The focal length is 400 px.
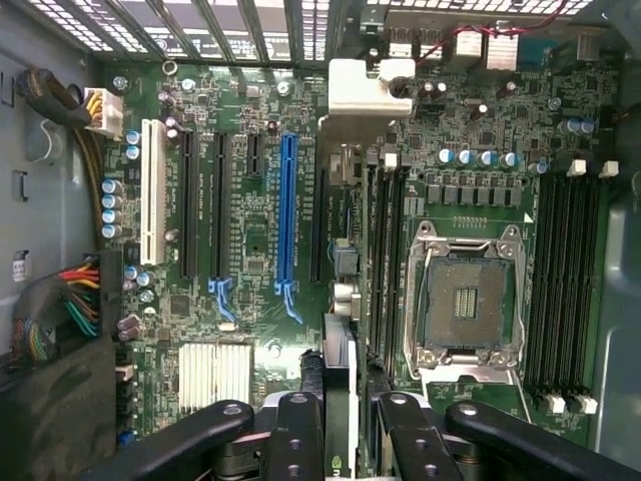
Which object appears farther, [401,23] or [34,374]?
[401,23]

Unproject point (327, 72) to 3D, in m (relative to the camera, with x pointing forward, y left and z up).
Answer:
(0.246, -0.005, 0.108)

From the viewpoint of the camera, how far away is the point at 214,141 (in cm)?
23.5

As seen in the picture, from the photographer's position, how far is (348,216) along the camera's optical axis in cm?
24.2

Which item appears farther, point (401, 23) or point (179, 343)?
point (179, 343)

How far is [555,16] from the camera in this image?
0.21 m

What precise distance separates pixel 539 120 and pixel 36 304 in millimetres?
299

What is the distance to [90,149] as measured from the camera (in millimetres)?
231

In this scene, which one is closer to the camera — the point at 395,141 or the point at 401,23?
the point at 401,23

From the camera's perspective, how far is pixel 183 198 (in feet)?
0.78

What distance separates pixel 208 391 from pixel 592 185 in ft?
0.90

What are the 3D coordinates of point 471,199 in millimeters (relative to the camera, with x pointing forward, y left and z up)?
(244, -94, 28)

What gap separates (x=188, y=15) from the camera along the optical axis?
18.5 centimetres

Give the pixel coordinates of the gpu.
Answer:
(339, 351)

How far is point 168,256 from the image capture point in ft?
0.81

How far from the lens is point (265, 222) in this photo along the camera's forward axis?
248 mm

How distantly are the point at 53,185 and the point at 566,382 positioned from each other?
1.086ft
